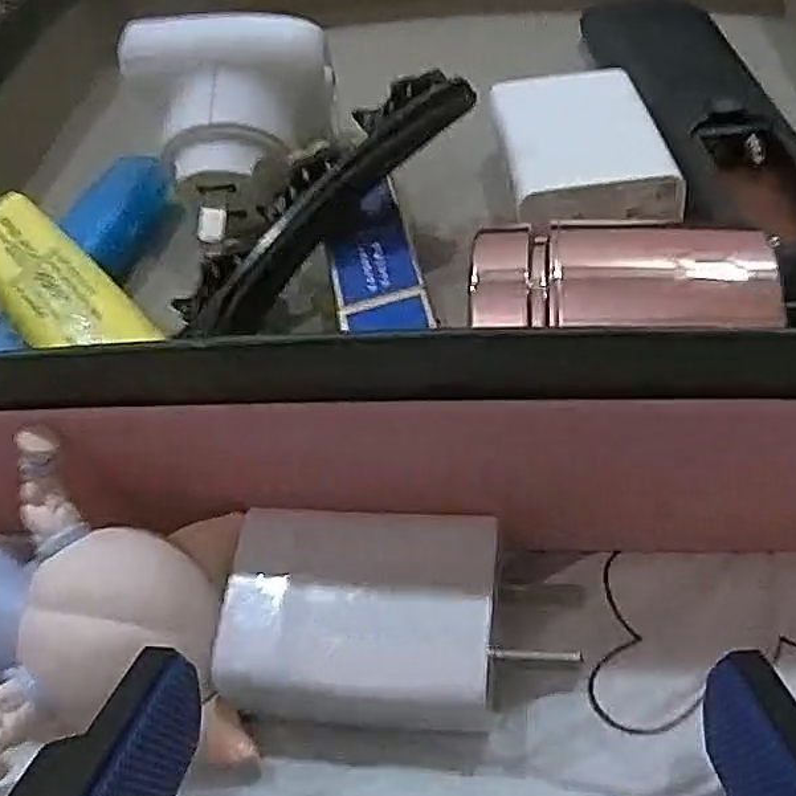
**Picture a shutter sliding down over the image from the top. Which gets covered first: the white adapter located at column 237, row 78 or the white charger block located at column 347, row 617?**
the white adapter

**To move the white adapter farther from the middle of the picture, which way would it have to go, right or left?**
left

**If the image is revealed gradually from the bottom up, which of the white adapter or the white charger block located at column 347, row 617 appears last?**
the white adapter

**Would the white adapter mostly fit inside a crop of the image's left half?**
yes

